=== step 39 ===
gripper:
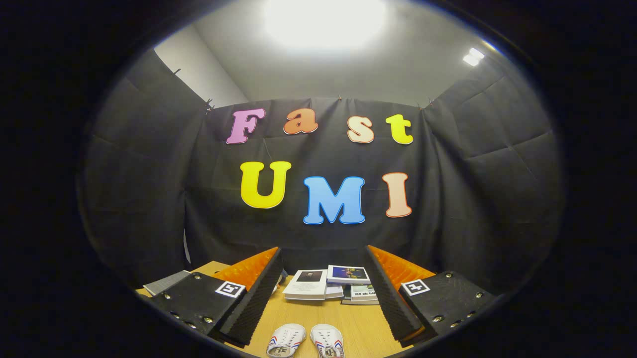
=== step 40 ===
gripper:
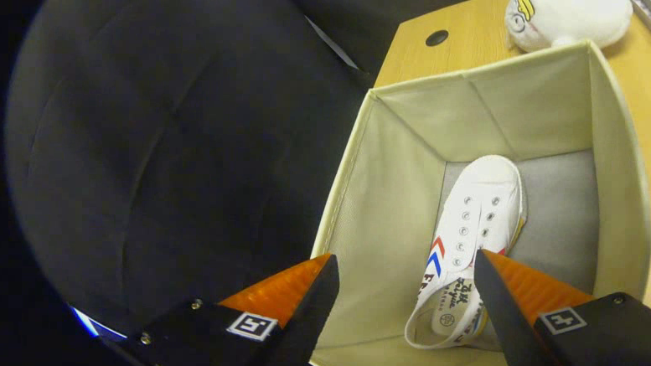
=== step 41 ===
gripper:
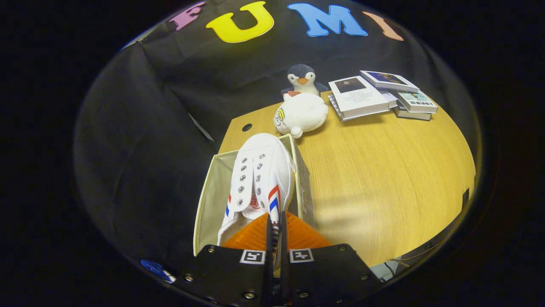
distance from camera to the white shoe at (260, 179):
15 cm
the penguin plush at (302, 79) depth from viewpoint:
42 cm
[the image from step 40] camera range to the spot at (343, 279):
22 cm
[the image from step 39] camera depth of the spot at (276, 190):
95 cm
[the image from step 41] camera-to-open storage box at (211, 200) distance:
27 cm
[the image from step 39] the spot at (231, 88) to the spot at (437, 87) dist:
361 cm
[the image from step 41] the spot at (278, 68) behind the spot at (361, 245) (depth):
37 cm
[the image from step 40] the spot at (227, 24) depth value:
62 cm
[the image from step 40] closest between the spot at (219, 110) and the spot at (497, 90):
the spot at (497, 90)
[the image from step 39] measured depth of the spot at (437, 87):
173 cm
